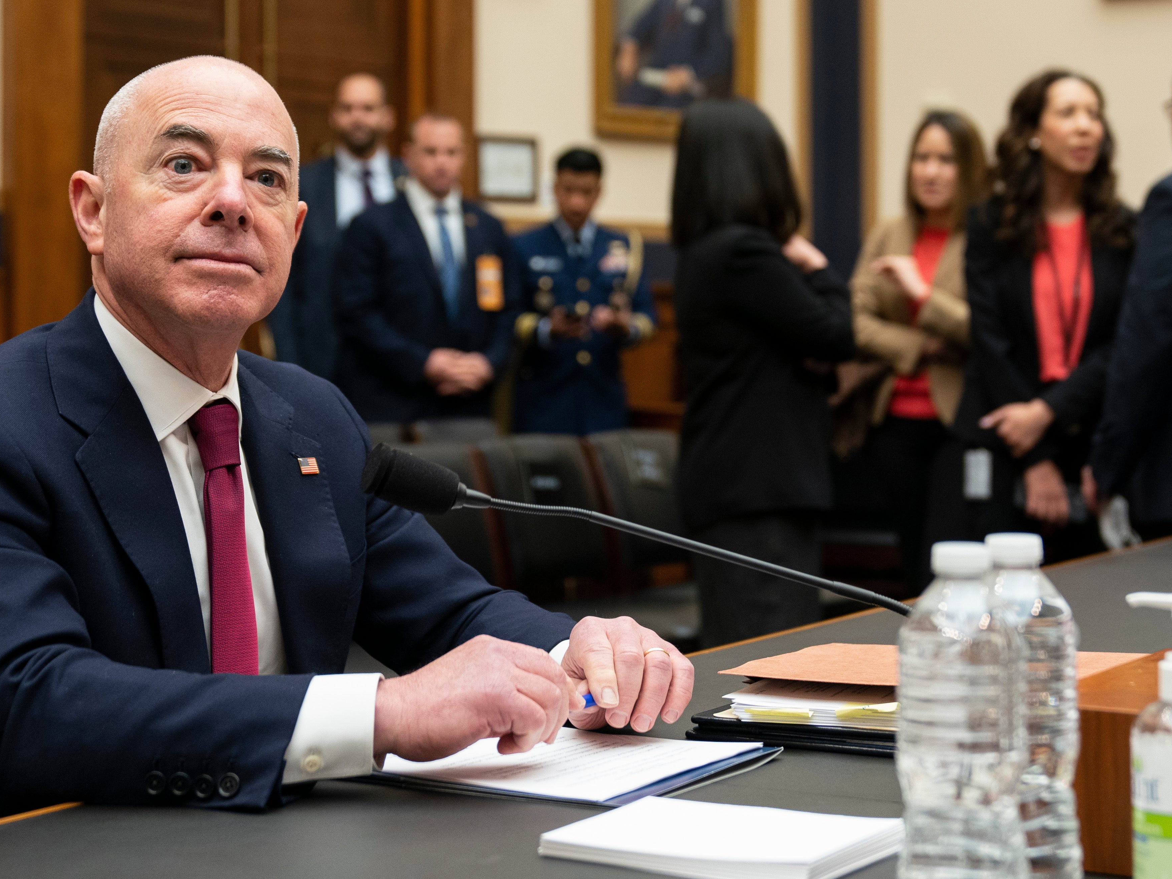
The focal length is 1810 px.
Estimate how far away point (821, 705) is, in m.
1.626
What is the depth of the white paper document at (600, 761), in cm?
147.9
